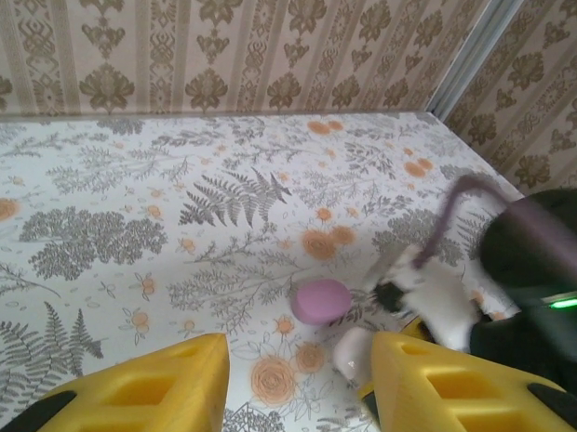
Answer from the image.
**Of the pod at (320, 301) and the case at (351, 350), which is a longer way from the camera?**
pod

**How far away from the viewer does point (120, 160) sit? In inches, please.**
17.5

**How far does point (174, 193) lie from the point of view of this shot? In inches, please.**
17.0

**How do point (282, 387) and point (16, 405) compare, which is closer to the camera?**
point (16, 405)

